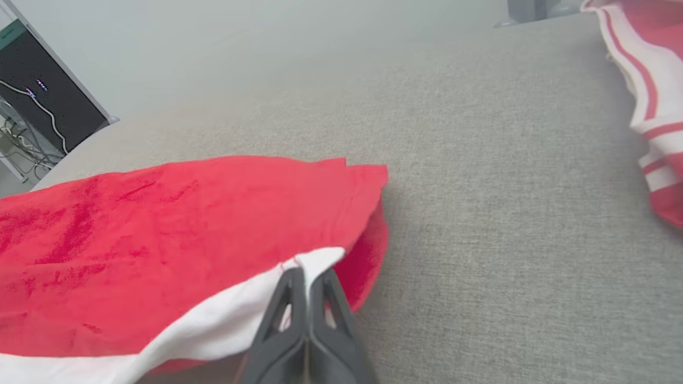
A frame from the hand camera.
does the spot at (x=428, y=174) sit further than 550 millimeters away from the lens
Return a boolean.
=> false
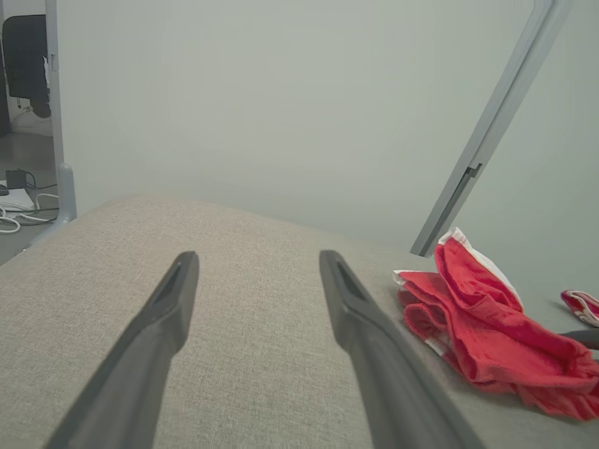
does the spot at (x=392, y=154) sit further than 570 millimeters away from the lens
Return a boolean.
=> true
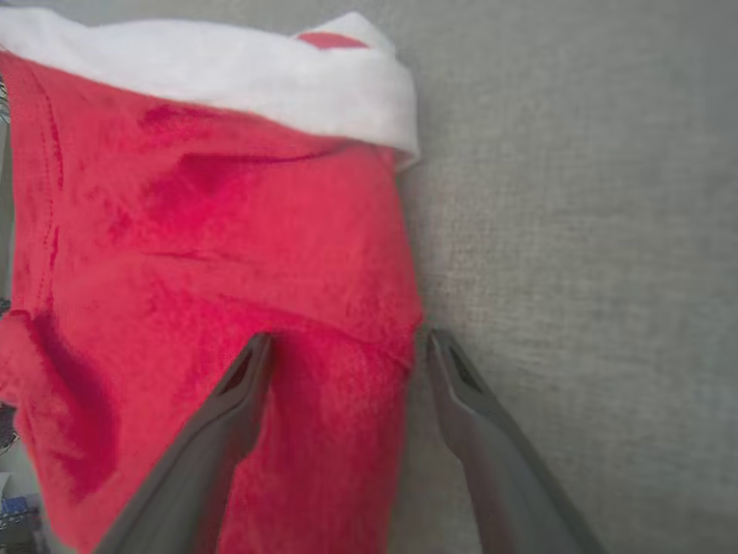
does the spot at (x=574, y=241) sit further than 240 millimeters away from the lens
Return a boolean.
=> false
